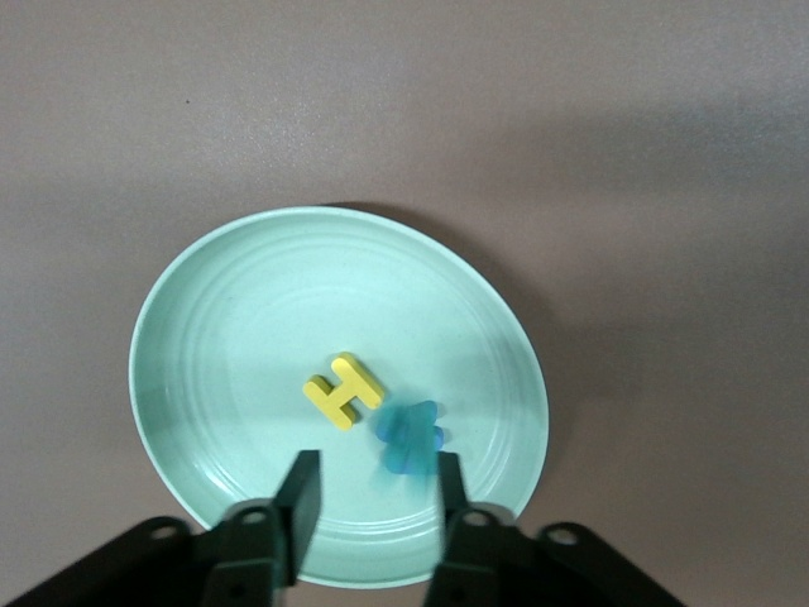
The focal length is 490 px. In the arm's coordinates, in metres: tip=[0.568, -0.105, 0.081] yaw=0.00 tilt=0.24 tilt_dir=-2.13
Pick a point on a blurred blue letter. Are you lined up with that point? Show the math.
Blurred blue letter: pixel (412, 435)
Where the gripper would land: (408, 388)
Offset right in the image ≈ 0.002 m
Offset up in the image ≈ -0.023 m
Image right, in the arm's axes = (cos(yaw), sin(yaw)) = (cos(0.00), sin(0.00)) = (1.000, 0.000)
Image up, in the arm's axes = (-sin(yaw), cos(yaw)) = (0.000, 1.000)
Move = offset right × image right + offset up × image up = 0.002 × (1.000, 0.000) + (-0.023) × (0.000, 1.000) = (0.002, -0.023) m
New position = tip + move = (0.568, -0.105) + (0.002, -0.023) = (0.570, -0.128) m
Distance to move = √(0.002² + (-0.023)²) = 0.023 m
Lined up (within 0.02 m)? 0.023 ≥ 0.02, so no
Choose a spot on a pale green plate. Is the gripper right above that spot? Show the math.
Pale green plate: pixel (202, 328)
Where the gripper would land: (408, 388)
Offset right in the image ≈ -0.103 m
Offset up in the image ≈ 0.029 m
Image right, in the arm's axes = (cos(yaw), sin(yaw)) = (cos(0.00), sin(0.00)) = (1.000, 0.000)
Image up, in the arm's axes = (-sin(yaw), cos(yaw)) = (0.000, 1.000)
Move = offset right × image right + offset up × image up = -0.103 × (1.000, 0.000) + 0.029 × (0.000, 1.000) = (-0.103, 0.029) m
New position = tip + move = (0.568, -0.105) + (-0.103, 0.029) = (0.465, -0.076) m
Distance to move = √((-0.103)² + 0.029²) = 0.107 m
Lined up (within 0.02 m)? 0.107 ≥ 0.02, so no
